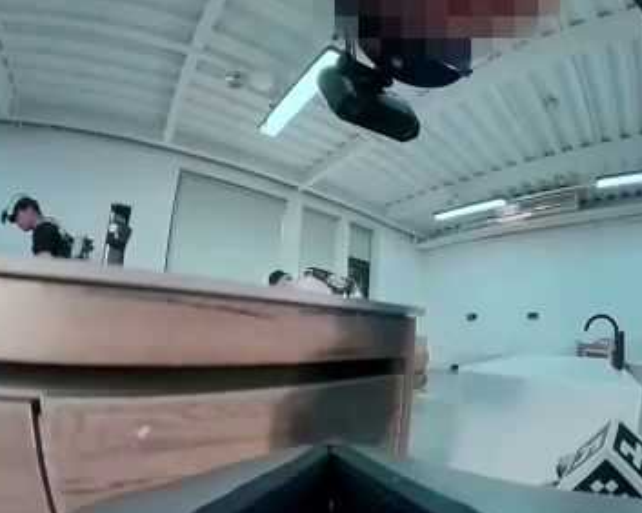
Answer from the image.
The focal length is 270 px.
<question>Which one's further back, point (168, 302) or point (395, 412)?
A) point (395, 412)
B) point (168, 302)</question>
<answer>A</answer>
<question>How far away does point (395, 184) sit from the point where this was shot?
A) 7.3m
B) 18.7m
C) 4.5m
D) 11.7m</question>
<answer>C</answer>
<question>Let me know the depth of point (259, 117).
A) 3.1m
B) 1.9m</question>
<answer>A</answer>
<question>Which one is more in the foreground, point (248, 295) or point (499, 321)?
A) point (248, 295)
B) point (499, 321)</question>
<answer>A</answer>
